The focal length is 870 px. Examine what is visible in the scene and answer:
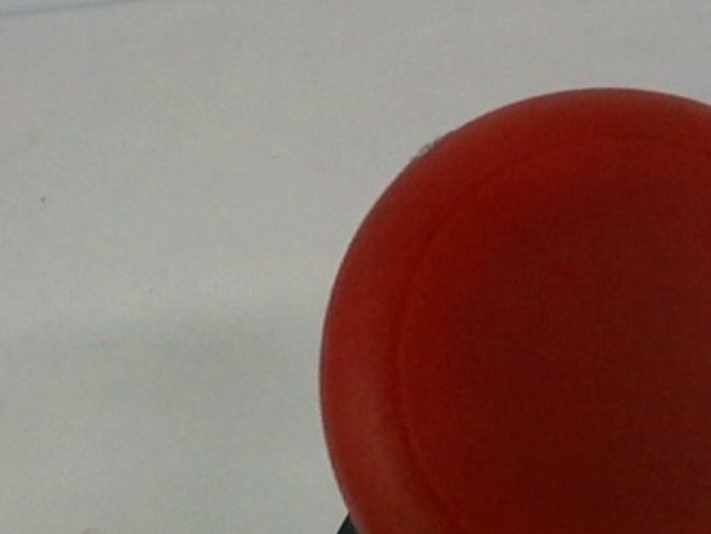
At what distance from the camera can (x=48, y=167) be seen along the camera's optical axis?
1.230 ft

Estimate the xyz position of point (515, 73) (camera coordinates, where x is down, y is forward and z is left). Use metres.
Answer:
(-0.080, 0.344, -0.065)

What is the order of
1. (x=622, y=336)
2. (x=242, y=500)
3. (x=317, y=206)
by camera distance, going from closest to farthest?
(x=622, y=336) < (x=242, y=500) < (x=317, y=206)

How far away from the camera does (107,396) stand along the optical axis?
313 mm

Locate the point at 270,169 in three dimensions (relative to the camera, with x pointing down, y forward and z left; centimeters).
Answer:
(-3.9, 34.8, 3.3)

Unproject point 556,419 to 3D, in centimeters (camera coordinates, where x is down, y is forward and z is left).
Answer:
(1.1, 5.9, -1.4)

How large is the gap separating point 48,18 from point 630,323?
41.7 centimetres

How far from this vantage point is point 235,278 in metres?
0.325

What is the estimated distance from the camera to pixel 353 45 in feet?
1.220

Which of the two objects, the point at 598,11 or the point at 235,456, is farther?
the point at 598,11

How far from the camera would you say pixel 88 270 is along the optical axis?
1.125ft

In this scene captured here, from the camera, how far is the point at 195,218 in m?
0.344

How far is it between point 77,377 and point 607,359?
28.7 centimetres

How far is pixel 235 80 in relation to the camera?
37.7 cm

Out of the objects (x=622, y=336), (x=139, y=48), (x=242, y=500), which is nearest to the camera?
(x=622, y=336)

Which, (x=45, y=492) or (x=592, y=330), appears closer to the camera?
(x=592, y=330)

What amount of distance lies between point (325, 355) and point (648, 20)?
1.056ft

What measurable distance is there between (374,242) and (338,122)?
292 mm

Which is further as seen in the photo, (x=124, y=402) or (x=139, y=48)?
(x=139, y=48)

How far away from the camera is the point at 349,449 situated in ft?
0.202

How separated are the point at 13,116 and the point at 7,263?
78 mm

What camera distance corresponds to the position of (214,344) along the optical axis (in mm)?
313
